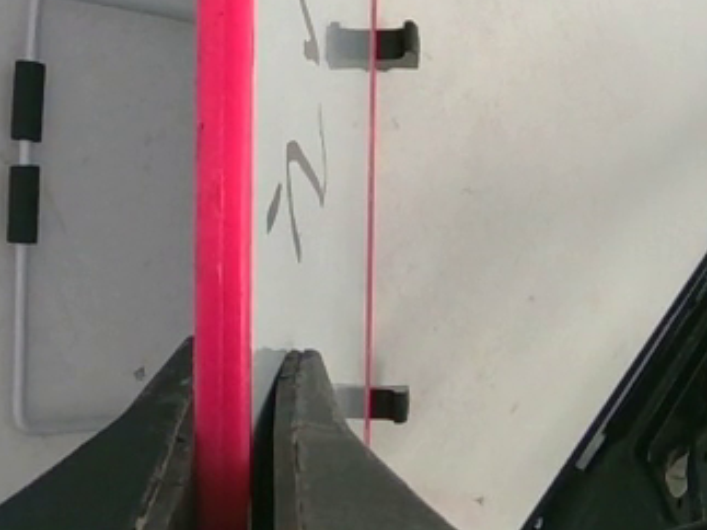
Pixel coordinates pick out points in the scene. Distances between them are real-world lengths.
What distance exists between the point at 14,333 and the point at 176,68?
0.377 feet

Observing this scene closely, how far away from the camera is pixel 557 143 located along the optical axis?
1.689 feet

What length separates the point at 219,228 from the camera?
3.82 inches

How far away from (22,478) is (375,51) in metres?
0.230

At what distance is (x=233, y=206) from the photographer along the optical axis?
0.320ft

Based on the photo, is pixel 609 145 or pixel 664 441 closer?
pixel 609 145

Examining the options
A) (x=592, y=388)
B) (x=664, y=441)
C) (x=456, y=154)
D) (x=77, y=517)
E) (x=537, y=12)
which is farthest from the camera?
(x=664, y=441)

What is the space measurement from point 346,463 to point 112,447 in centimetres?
2.5

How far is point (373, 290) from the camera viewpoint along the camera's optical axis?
16.69 inches

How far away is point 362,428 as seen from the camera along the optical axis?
420 mm

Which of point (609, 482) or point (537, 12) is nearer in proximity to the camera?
point (537, 12)

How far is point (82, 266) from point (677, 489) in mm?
429

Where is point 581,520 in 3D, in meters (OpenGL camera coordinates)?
(0.125, -0.141, -0.538)

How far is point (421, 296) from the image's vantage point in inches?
17.62

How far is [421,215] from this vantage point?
1.462 ft

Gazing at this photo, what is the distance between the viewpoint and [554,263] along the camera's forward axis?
0.517 m

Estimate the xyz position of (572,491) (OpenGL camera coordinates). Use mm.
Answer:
(120, -125, -537)
